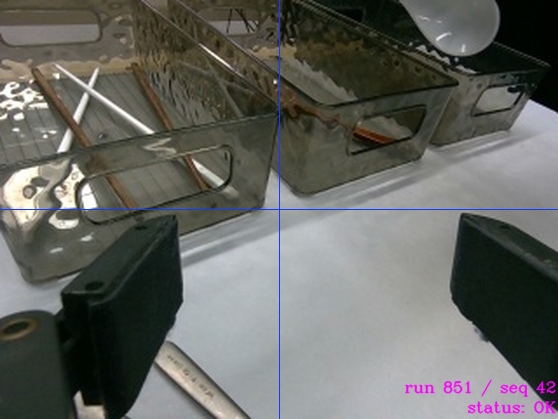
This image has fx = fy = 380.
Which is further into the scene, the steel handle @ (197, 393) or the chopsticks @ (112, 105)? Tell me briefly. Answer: That's the chopsticks.
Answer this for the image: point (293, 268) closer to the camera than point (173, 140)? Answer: nope
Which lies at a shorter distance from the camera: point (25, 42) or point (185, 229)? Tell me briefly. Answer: The nearer one is point (185, 229).
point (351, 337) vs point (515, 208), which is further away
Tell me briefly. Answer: Point (515, 208), by depth.
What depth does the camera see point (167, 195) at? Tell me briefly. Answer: The depth is 0.264 m.
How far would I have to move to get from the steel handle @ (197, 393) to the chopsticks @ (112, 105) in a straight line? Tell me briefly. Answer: Looks like 0.254 m.
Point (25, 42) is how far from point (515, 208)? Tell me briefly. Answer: About 0.460 m, straight-line.
